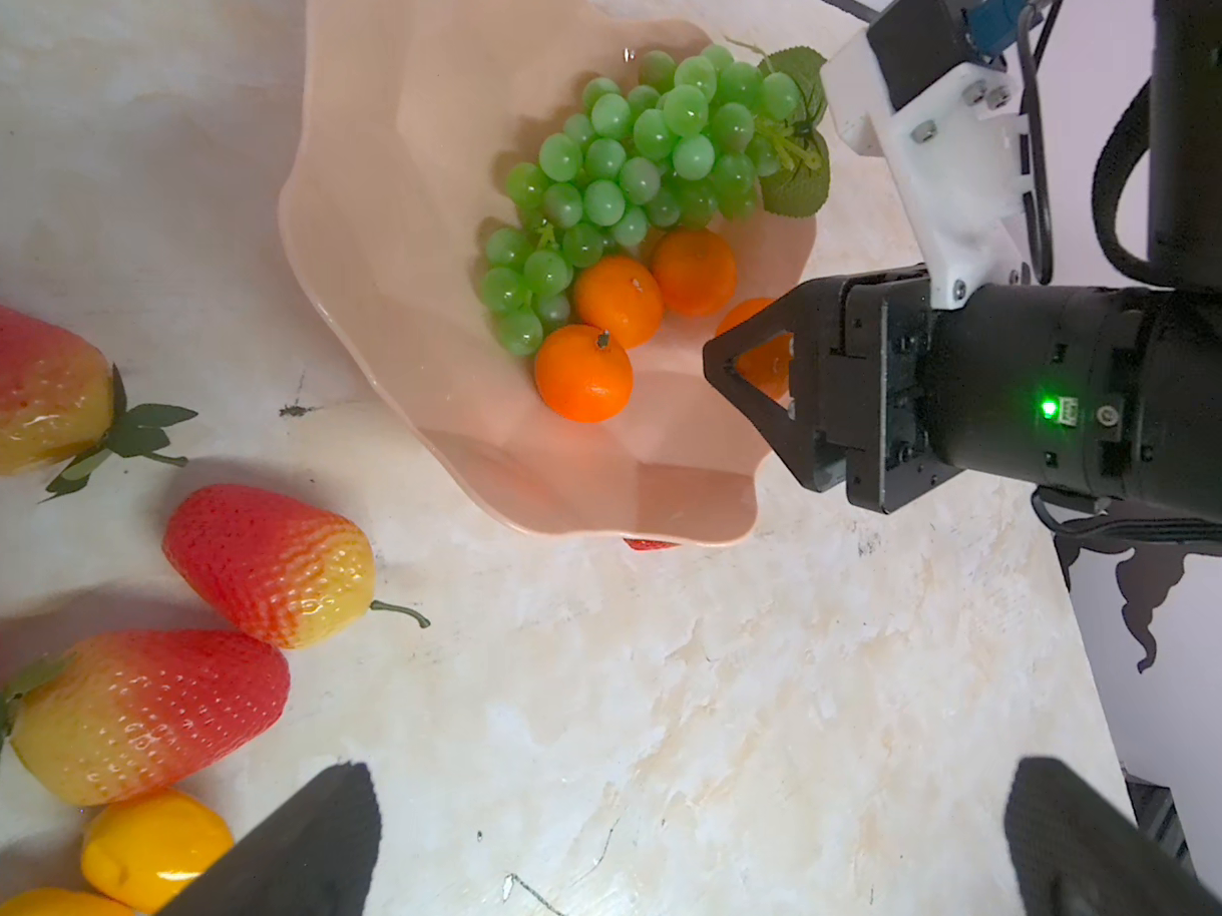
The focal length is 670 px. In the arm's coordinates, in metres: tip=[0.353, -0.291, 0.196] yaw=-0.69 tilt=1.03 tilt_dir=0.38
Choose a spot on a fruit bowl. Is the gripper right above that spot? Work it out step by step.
Fruit bowl: pixel (452, 62)
Spot straight below the gripper: (348, 755)
Offset right in the image ≈ -0.010 m (as if seen from straight overhead; perspective puts the point's pixel right of the landing spot)
Offset up in the image ≈ 0.254 m
Image right, in the arm's axes = (cos(yaw), sin(yaw)) = (cos(-0.69), sin(-0.69)) = (0.771, -0.637)
Image up, in the arm's axes = (-sin(yaw), cos(yaw)) = (0.637, 0.771)
Move = offset right × image right + offset up × image up = -0.010 × (0.771, -0.637) + 0.254 × (0.637, 0.771) = (0.154, 0.202) m
Goal = tip + move = (0.353, -0.291) + (0.154, 0.202) = (0.507, -0.089) m
Distance to move = √(0.154² + 0.202²) = 0.254 m
Lined up (within 0.02 m)? 0.254 ≥ 0.02, so no
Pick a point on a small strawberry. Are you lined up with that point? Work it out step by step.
Small strawberry: pixel (279, 563)
Spot straight below the gripper: (348, 755)
Offset right in the image ≈ -0.036 m
Offset up in the image ≈ 0.051 m
Image right, in the arm's axes = (cos(yaw), sin(yaw)) = (cos(-0.69), sin(-0.69)) = (0.771, -0.637)
Image up, in the arm's axes = (-sin(yaw), cos(yaw)) = (0.637, 0.771)
Move = offset right × image right + offset up × image up = -0.036 × (0.771, -0.637) + 0.051 × (0.637, 0.771) = (0.005, 0.062) m
Goal = tip + move = (0.353, -0.291) + (0.005, 0.062) = (0.358, -0.229) m
Distance to move = √(0.005² + 0.062²) = 0.062 m
Lined up (within 0.02 m)? 0.062 ≥ 0.02, so no
